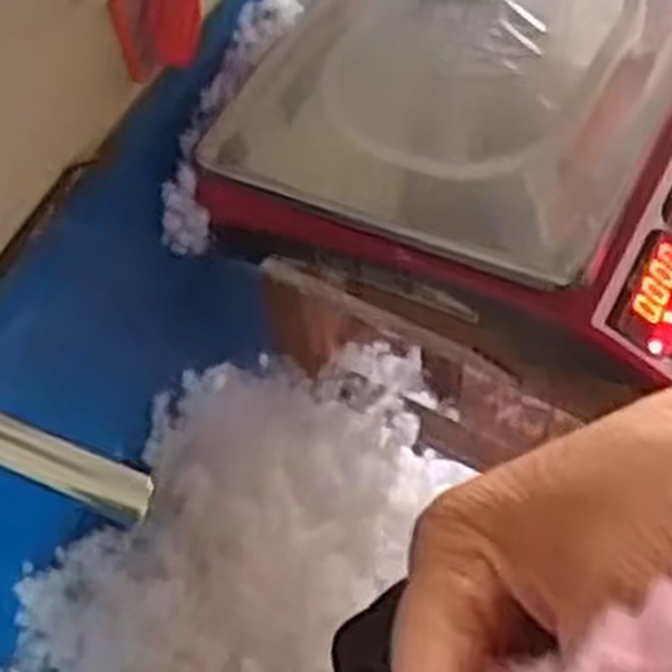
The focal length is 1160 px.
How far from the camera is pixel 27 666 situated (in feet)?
2.20

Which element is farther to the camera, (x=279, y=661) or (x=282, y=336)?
(x=282, y=336)

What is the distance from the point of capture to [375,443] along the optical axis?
2.713 ft

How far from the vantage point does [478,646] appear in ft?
0.89

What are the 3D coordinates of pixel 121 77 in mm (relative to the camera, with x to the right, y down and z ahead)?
(-115, -139, 612)

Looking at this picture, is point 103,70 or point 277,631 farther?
point 277,631

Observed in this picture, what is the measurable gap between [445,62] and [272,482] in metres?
0.30

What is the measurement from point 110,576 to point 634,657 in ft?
1.56

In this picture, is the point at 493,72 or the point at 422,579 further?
the point at 493,72

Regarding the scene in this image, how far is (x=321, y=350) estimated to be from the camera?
866 millimetres

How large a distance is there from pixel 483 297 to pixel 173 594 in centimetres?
24.2

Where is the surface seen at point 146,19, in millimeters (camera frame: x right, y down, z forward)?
(-104, -174, 621)

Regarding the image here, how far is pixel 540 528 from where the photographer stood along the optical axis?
0.900 ft

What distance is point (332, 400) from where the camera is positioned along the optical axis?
2.743 ft

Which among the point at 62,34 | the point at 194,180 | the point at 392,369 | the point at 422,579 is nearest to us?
the point at 422,579

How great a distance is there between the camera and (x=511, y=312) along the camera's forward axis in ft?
1.99

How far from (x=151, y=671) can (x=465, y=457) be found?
0.27m

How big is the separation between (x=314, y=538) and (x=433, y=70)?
0.30 metres

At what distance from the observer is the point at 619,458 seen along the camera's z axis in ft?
0.91

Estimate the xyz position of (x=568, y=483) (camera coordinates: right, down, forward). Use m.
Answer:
(0.054, 0.034, 0.276)

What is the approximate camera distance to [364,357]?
85.5cm

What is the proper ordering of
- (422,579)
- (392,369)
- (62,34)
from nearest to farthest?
(422,579), (62,34), (392,369)

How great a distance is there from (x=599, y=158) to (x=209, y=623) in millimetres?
350
